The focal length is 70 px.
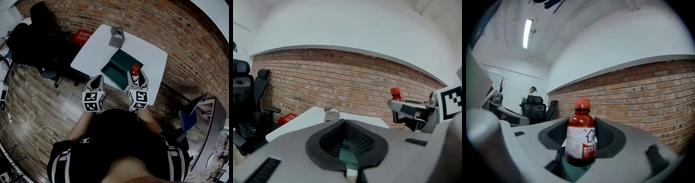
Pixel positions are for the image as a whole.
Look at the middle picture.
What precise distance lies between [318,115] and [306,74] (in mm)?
530

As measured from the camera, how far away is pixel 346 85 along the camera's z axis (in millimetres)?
748

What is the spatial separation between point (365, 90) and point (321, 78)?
52.5 cm

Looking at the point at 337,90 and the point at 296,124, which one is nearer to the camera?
the point at 296,124

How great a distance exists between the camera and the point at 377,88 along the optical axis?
747 mm

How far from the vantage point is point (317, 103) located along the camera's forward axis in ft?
2.551

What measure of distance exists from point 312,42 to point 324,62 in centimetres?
27.0

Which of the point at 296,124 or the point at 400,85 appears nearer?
the point at 296,124

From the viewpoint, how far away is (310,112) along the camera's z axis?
23.68 inches

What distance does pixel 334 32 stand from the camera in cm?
55.6

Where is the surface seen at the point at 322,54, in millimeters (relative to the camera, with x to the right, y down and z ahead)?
(-303, -443, 719)

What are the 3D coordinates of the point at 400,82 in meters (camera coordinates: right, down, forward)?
(0.664, -0.105, 0.738)

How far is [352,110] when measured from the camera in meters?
0.774

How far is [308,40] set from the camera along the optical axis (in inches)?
22.34

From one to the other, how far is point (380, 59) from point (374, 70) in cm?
15.7

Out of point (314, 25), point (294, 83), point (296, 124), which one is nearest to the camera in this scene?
point (296, 124)

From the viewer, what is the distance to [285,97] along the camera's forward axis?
0.789 m
